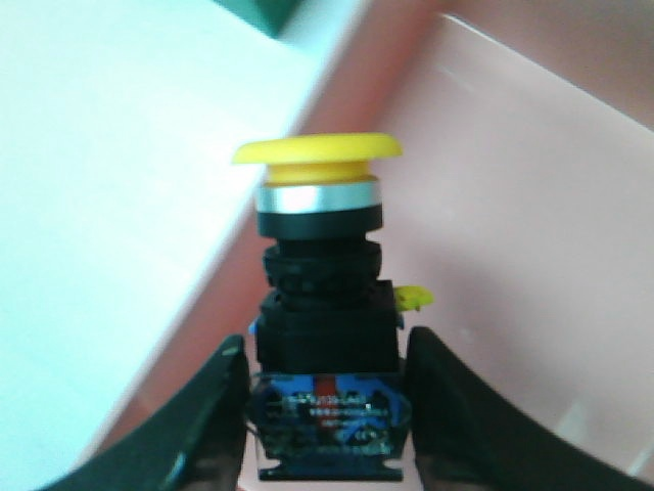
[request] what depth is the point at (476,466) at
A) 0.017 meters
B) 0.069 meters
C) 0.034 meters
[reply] B)
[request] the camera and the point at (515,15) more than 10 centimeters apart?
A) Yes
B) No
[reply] A)
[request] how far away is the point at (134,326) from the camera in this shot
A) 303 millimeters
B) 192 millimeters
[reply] A)
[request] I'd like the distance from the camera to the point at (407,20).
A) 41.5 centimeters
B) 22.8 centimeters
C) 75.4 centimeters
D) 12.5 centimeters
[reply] B)
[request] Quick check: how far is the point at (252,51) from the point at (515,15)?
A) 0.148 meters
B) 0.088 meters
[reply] A)
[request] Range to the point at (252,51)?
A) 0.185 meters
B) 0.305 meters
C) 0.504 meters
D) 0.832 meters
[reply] B)
